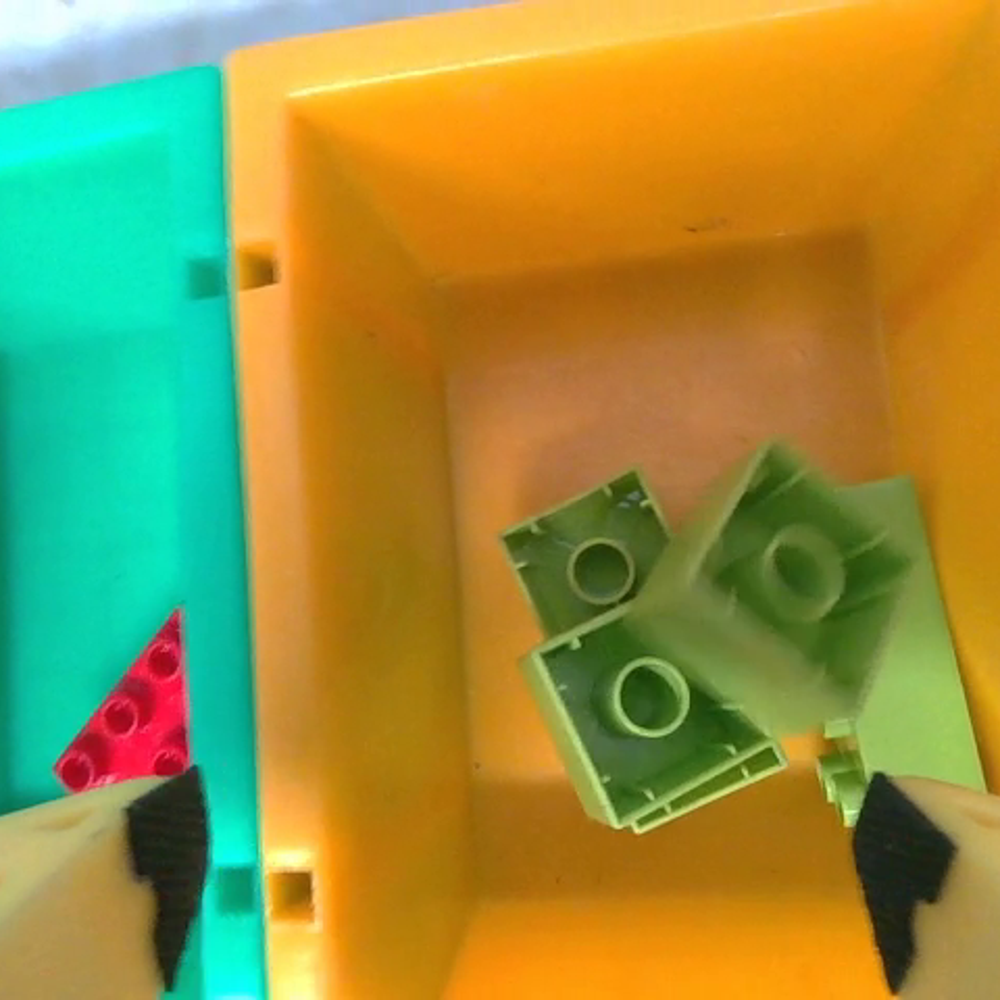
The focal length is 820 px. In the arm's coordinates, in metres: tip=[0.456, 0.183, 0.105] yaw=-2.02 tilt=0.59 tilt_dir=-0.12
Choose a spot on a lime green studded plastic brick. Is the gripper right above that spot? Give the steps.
Lime green studded plastic brick: at (651, 748)
Where the gripper would land: (581, 751)
Gap right in the image ≈ 0.011 m
Gap up in the image ≈ 0.000 m
Image right, in the arm's axes = (cos(yaw), sin(yaw)) = (cos(-2.02), sin(-2.02)) = (-0.434, -0.901)
Image up, in the arm's axes = (-sin(yaw), cos(yaw)) = (0.901, -0.434)
Move = gap right · image right + gap up · image up = 0.011 · (-0.434, -0.901) + 0.000 · (0.901, -0.434) = (-0.005, -0.010) m
Target = tip + move = (0.456, 0.183) + (-0.005, -0.010) = (0.451, 0.173) m
Length of the move = √((-0.005)² + (-0.010)²) = 0.011 m
Lined up (within 0.02 m)? 0.011 < 0.02, so yes
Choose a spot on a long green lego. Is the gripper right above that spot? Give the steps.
Long green lego: at (776, 592)
Where the gripper would land: (581, 751)
Gap right in the image ≈ 0.032 m
Gap up in the image ≈ 0.026 m
Image right, in the arm's axes = (cos(yaw), sin(yaw)) = (cos(-2.02), sin(-2.02)) = (-0.434, -0.901)
Image up, in the arm's axes = (-sin(yaw), cos(yaw)) = (0.901, -0.434)
Move = gap right · image right + gap up · image up = 0.032 · (-0.434, -0.901) + 0.026 · (0.901, -0.434) = (0.010, -0.040) m
Target = tip + move = (0.456, 0.183) + (0.010, -0.040) = (0.466, 0.143) m
Length of the move = √(0.010² + (-0.040)²) = 0.041 m
Lined up (within 0.02 m)? 0.041 ≥ 0.02, so no
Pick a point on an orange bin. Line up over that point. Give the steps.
Orange bin: at (561, 244)
Where the gripper would land: (581, 751)
Gap right in the image ≈ -0.007 m
Gap up in the image ≈ 0.101 m
Image right, in the arm's axes = (cos(yaw), sin(yaw)) = (cos(-2.02), sin(-2.02)) = (-0.434, -0.901)
Image up, in the arm's axes = (-sin(yaw), cos(yaw)) = (0.901, -0.434)
Move = gap right · image right + gap up · image up = -0.007 · (-0.434, -0.901) + 0.101 · (0.901, -0.434) = (0.094, -0.038) m
Target = tip + move = (0.456, 0.183) + (0.094, -0.038) = (0.550, 0.145) m
Length of the move = √(0.094² + (-0.038)²) = 0.101 m
Lined up to begin with (within 0.02 m)? 0.101 ≥ 0.02, so no
